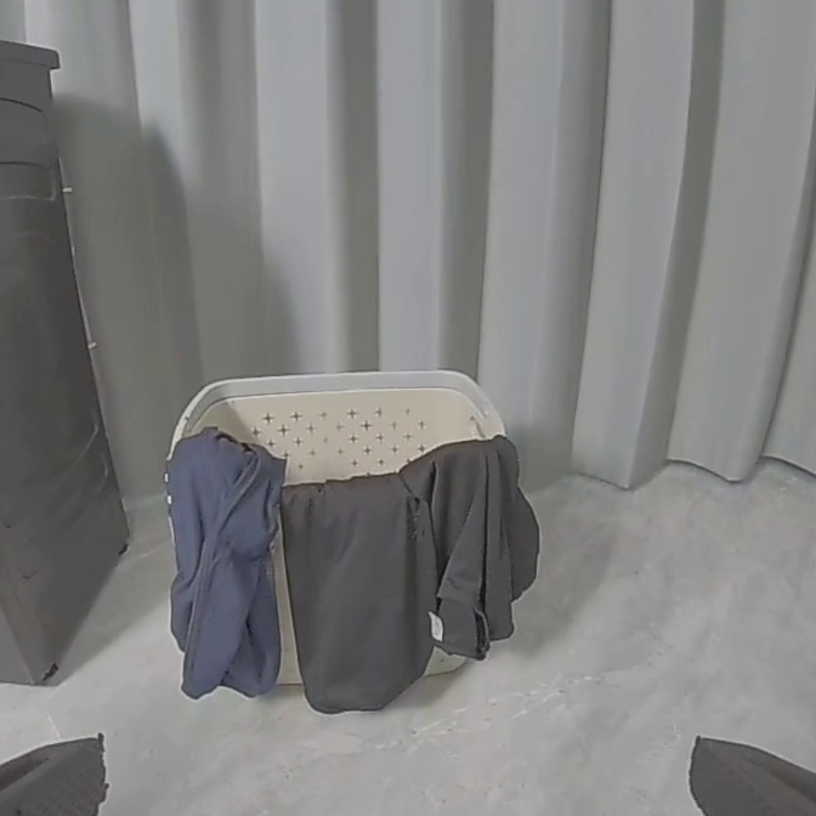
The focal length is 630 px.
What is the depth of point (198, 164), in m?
0.967
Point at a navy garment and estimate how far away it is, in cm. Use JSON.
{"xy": [222, 485], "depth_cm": 63.0}
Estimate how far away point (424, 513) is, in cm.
66.8
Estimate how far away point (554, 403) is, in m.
1.182
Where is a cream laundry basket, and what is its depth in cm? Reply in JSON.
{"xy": [335, 426], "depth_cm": 91.5}
